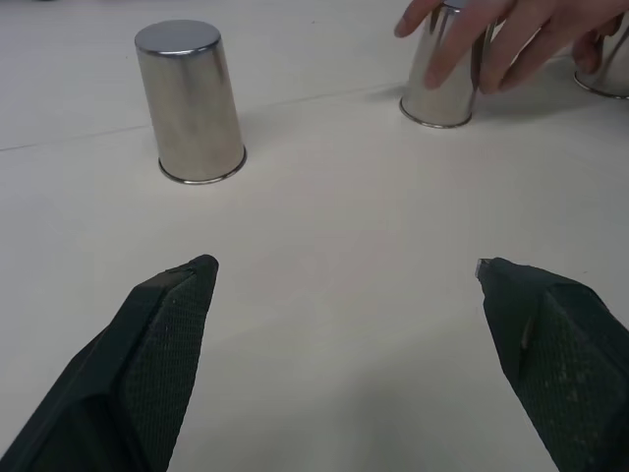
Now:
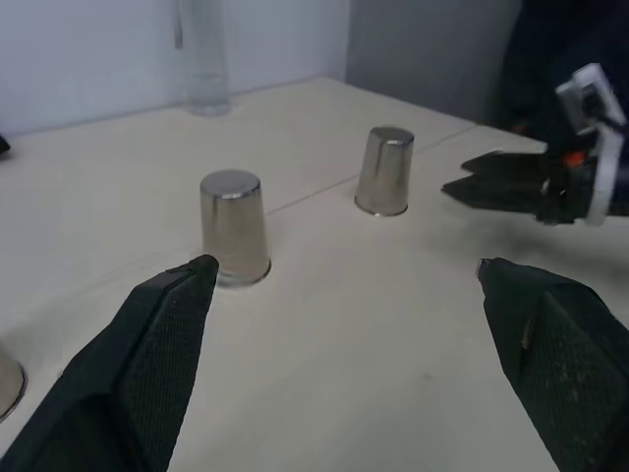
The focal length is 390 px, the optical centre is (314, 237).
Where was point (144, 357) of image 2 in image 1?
on the gripper
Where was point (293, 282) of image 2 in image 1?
[495, 142]
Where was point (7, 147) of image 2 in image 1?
out of view
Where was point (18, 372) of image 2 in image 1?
[240, 149]
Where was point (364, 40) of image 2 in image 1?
out of view
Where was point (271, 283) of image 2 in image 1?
[471, 137]
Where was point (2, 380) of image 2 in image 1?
[231, 149]
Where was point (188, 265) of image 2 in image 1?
on the gripper
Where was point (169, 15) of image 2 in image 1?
out of view
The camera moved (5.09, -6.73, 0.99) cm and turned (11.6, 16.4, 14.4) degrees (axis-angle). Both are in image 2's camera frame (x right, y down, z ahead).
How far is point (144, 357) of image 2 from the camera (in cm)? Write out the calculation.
In image 1: it moves with the camera, so can't triangulate
Depth: about 6.2 cm
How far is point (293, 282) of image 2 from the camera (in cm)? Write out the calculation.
In image 1: (495, 142)
Lens distortion: small
Corrected for the turn = (495, 142) rotated by (-11.6, -16.4, -14.4) degrees = (353, 202)
Disparity in y = 202 - 282 = -80 px
Pixels from centre = 202 - 237 = -35 px
Depth = (focal length * move down - pixels from centre * move ahead) / disparity = (390 * (-6.73) - (-35) * 0.99) / (-80) = (-2624.7 - (-34.65)) / (-80) = -2590.05 / (-80) = 32.4 cm
